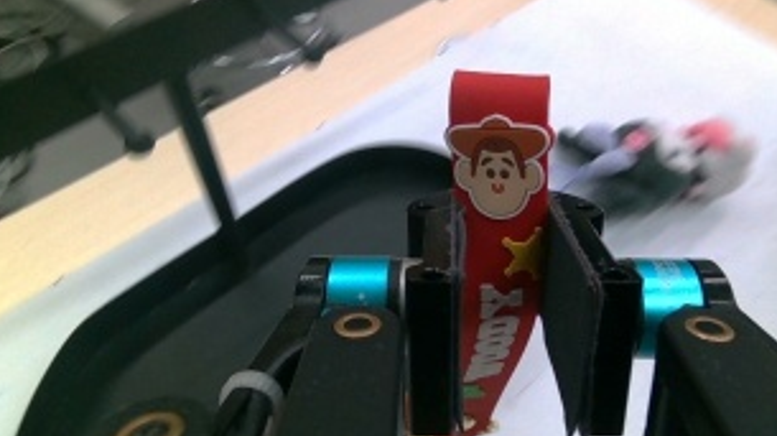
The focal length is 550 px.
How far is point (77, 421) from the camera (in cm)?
28.0
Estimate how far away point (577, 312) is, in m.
0.079
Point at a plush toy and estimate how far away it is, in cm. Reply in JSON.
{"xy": [645, 167], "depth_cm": 36.7}
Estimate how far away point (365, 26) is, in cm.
149.4
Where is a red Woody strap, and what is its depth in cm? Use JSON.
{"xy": [500, 136], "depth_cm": 8.4}
